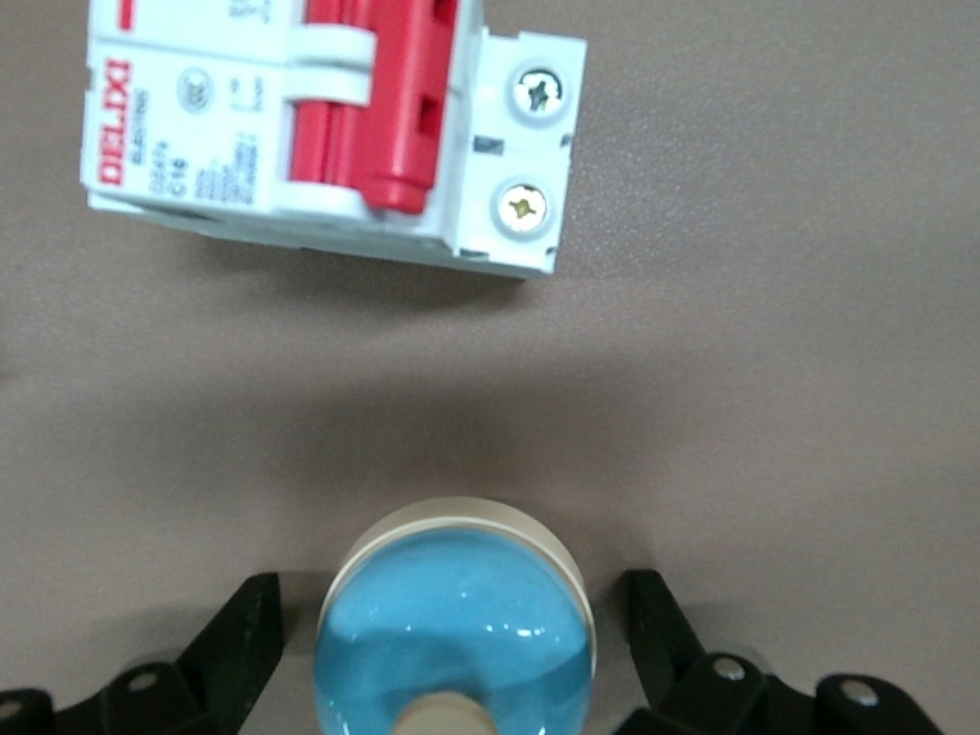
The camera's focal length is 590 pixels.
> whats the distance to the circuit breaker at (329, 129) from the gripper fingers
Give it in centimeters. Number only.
13.0
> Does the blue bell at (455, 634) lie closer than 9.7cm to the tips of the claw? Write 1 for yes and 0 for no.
1
